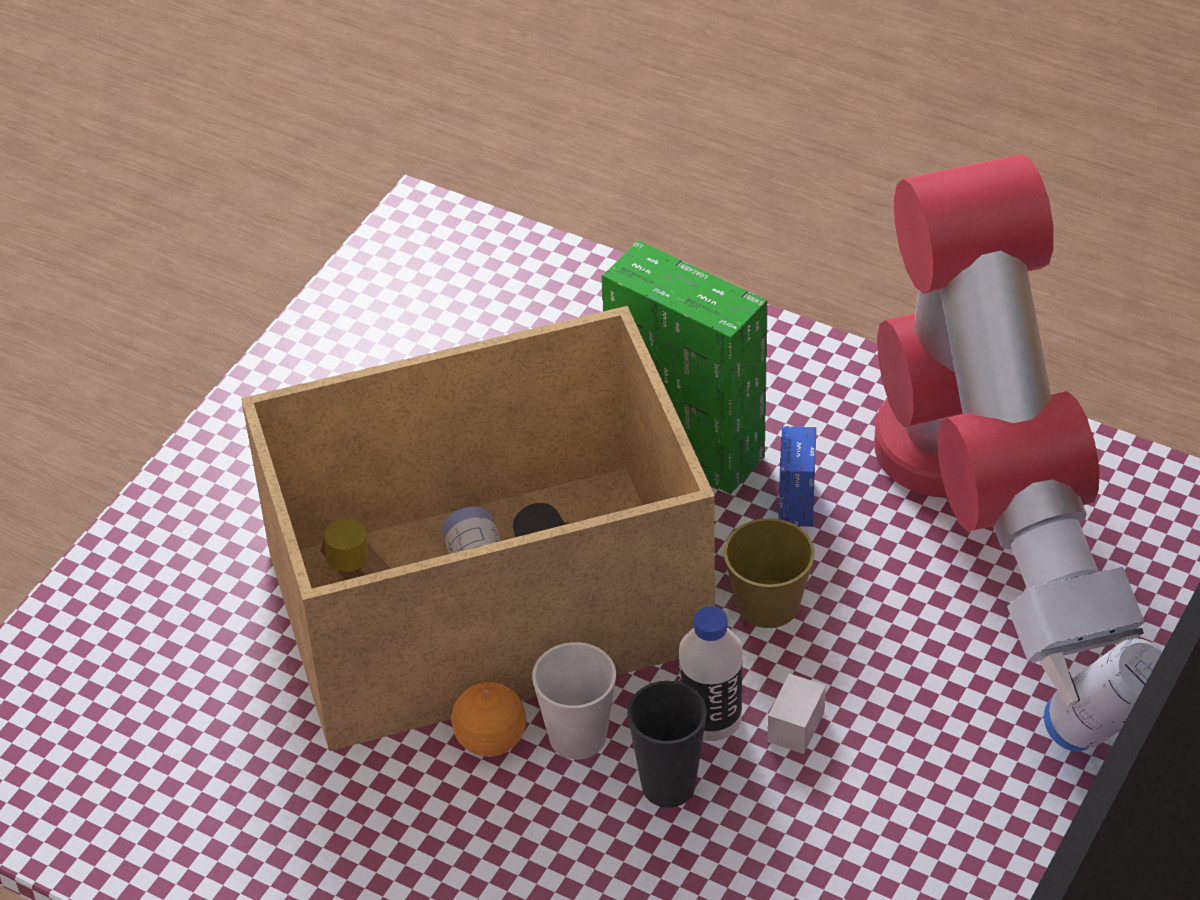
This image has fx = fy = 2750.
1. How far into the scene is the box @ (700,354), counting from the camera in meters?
The camera's distance to the box @ (700,354) comes out to 2.66 m.
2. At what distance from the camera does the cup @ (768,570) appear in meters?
As far as I can tell, the cup @ (768,570) is 2.68 m from the camera.
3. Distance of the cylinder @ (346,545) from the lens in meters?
From the lens, the cylinder @ (346,545) is about 2.61 m away.
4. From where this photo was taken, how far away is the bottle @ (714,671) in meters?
From the lens, the bottle @ (714,671) is about 2.49 m away.
